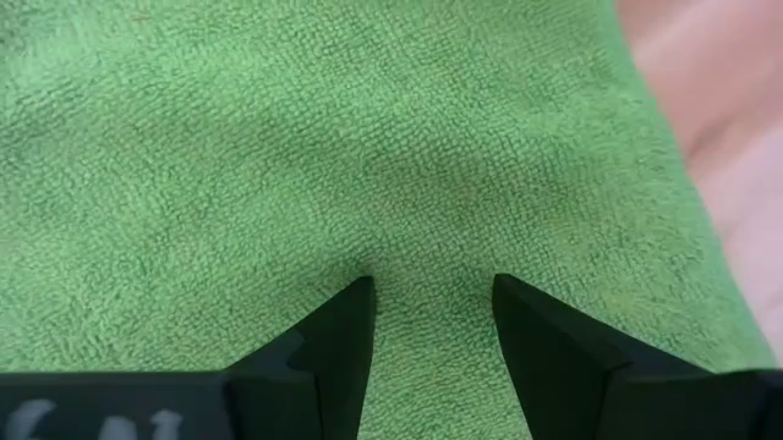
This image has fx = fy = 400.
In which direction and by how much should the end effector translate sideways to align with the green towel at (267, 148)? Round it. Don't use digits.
Left: four centimetres
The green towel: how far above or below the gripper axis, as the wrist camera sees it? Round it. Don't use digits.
Up: four centimetres
